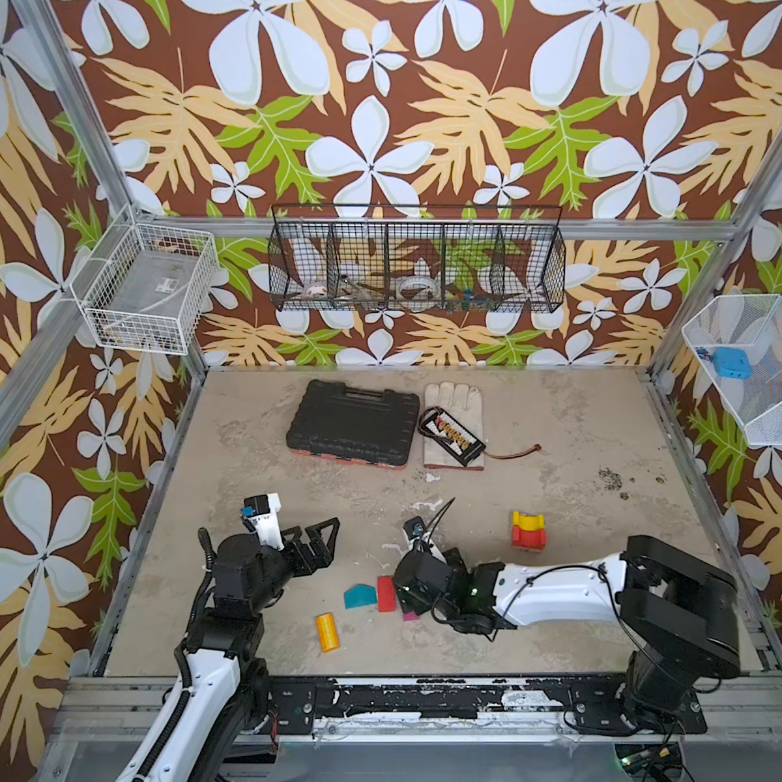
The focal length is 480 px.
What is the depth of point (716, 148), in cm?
85.6
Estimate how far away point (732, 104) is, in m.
0.796
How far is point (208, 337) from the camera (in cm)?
119.3
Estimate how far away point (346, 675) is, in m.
0.795
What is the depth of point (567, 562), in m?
0.914
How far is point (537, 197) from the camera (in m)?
0.916
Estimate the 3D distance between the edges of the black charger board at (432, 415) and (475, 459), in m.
0.138
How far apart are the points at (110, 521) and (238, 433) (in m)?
0.309
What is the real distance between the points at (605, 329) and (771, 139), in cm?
45.5
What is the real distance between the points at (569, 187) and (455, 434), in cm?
53.5
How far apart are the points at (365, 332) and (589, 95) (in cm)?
64.8
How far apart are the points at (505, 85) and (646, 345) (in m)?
0.724
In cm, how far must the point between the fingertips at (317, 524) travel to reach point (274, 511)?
10.6
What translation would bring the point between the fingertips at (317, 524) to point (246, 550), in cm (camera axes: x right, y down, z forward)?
-6.4, -0.6, -18.6
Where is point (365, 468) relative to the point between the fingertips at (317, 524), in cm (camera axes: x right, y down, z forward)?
6.9, -7.8, 18.8
